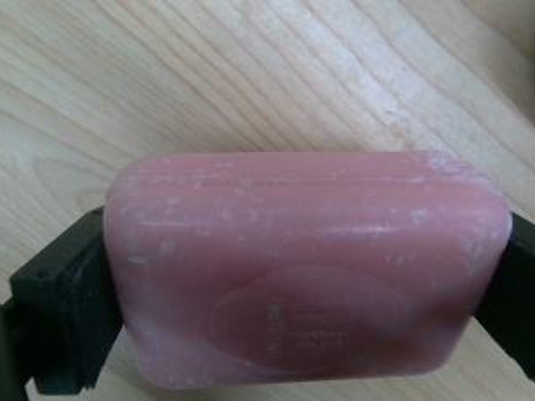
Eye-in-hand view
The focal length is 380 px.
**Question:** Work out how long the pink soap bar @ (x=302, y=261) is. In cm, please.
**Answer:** 6.8

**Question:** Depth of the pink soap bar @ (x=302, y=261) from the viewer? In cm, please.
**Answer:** 6.3

